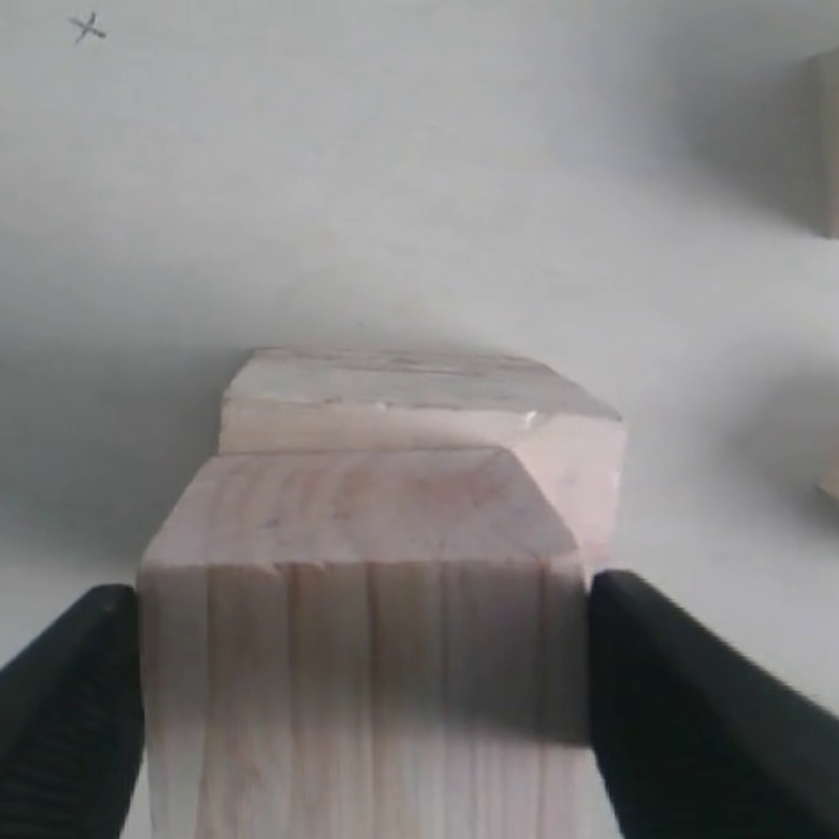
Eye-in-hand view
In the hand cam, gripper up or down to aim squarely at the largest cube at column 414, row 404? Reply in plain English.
In the camera picture, the jaws need to travel toward the largest cube at column 414, row 404 by going up.
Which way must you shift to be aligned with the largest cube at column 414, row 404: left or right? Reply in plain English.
To center on the largest cube at column 414, row 404, the arm must translate right.
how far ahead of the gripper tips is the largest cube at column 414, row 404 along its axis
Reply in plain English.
Measured along the approach axis, the fingertips are short of the largest cube at column 414, row 404 by 64 mm.
